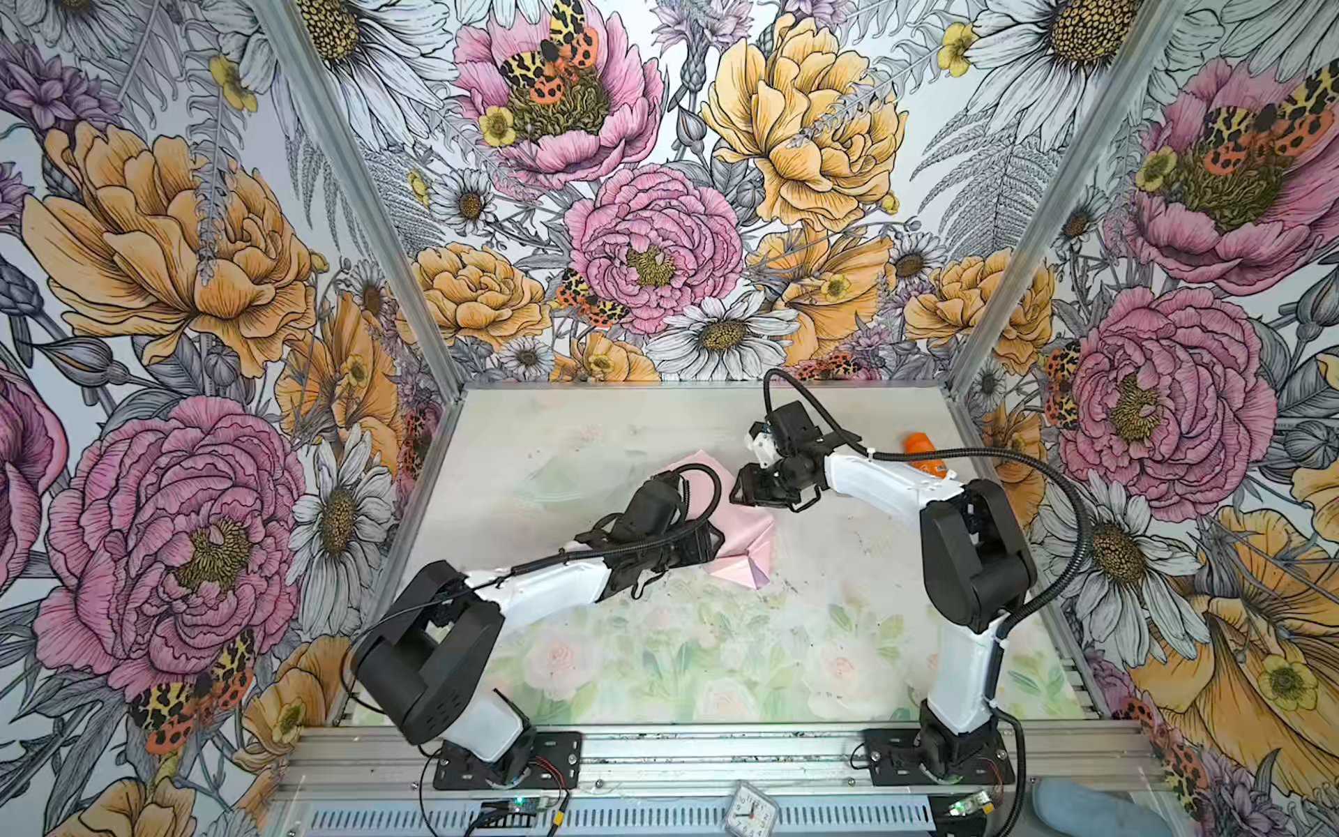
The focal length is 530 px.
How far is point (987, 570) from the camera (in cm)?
52.6
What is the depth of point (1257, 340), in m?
0.629
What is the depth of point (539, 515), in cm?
103.5
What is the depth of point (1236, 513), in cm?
65.3
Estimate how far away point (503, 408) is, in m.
1.220
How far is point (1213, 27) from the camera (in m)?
0.682
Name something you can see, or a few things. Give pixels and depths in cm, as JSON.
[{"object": "small white clock", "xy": [749, 812], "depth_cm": 69.6}, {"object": "aluminium front rail", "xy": [621, 763], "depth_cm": 76.5}, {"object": "blue grey cloth", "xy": [1061, 808], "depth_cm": 69.6}]
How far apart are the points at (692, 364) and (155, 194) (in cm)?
90.2
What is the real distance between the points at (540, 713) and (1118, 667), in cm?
89.4
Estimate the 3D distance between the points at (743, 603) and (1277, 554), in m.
0.671
